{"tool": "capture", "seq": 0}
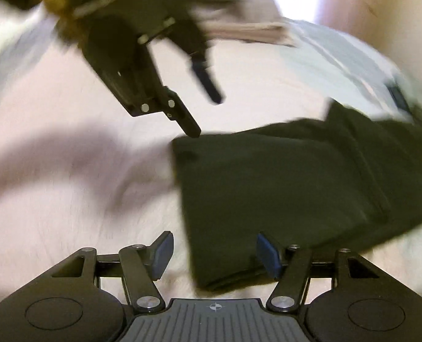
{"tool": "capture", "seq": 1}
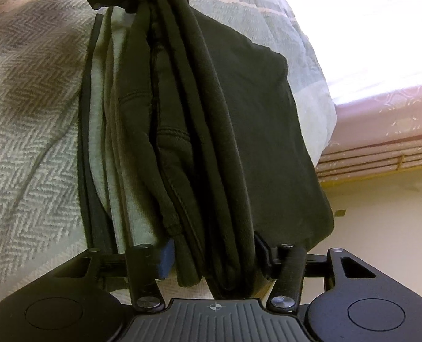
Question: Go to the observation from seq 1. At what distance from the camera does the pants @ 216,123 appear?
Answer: 106 mm

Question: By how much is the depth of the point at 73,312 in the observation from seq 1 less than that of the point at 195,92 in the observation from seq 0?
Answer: 379 mm

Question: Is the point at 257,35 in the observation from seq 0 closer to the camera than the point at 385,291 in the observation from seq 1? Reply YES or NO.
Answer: NO

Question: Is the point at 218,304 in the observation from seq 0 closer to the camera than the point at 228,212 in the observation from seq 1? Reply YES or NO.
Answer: YES

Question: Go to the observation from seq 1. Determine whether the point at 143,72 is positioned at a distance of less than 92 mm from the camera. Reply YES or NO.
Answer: NO

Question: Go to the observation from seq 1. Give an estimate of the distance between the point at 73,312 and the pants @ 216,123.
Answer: 94 mm

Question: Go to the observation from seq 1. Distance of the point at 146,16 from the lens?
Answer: 121 mm

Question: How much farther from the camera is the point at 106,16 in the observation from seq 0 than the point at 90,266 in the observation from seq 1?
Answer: 102 mm

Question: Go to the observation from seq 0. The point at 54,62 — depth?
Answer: 517 mm

